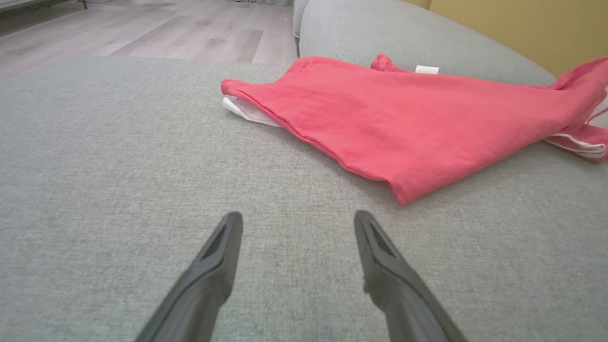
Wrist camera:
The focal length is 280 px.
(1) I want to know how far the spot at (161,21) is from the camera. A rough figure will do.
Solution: Approx. 212 centimeters
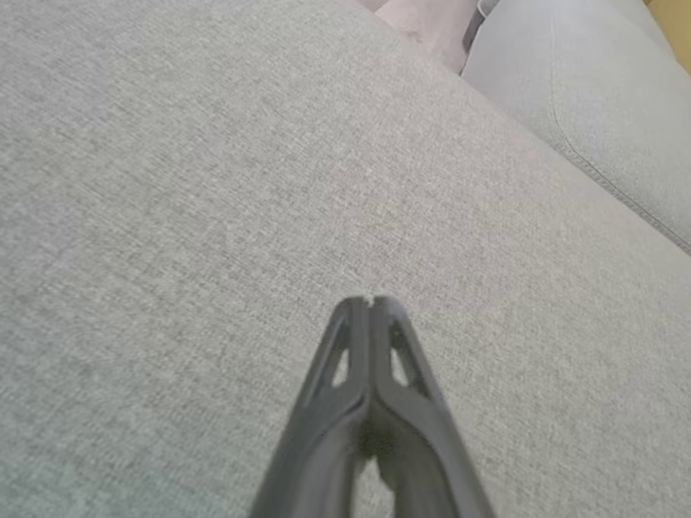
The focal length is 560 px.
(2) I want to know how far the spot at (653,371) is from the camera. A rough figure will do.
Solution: Approx. 24 centimeters
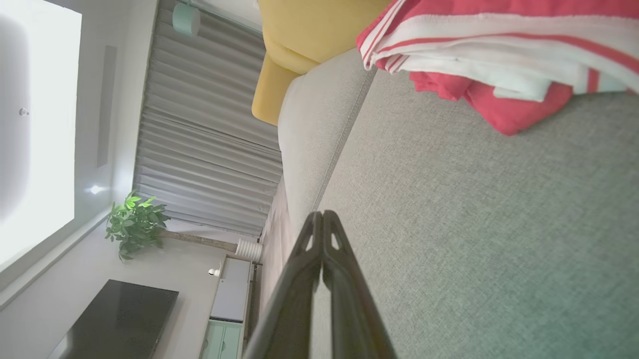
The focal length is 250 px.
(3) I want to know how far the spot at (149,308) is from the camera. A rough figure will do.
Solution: Approx. 241 centimeters
